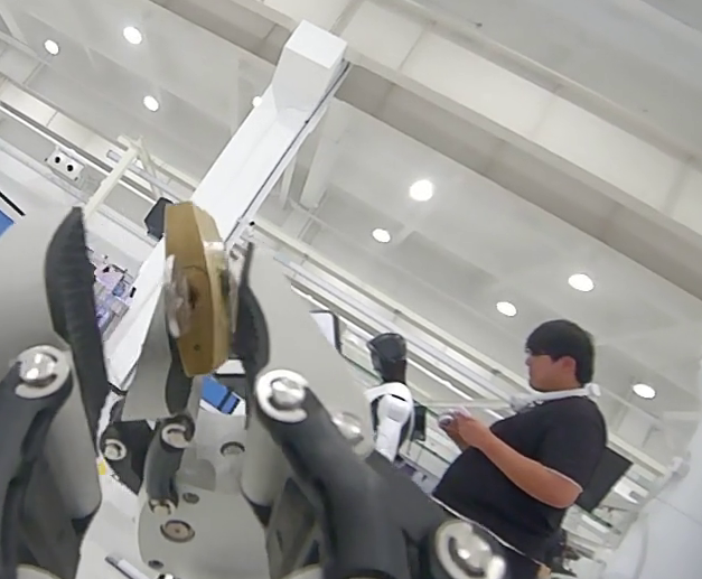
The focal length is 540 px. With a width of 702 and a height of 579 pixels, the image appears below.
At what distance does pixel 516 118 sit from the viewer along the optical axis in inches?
155.45

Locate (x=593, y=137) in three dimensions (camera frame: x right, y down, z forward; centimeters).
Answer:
(157.2, -101.3, 402.7)

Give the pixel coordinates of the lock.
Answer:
(198, 299)

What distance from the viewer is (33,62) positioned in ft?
18.351

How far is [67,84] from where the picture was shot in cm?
572.7

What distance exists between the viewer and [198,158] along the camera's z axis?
20.078 ft

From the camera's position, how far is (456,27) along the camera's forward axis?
3.886 meters

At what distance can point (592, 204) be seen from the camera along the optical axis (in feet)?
15.427

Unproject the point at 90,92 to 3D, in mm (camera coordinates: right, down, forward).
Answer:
(-3041, -2384, 5795)

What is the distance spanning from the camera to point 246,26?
441.7 centimetres

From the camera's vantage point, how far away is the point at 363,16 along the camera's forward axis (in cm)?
384.3
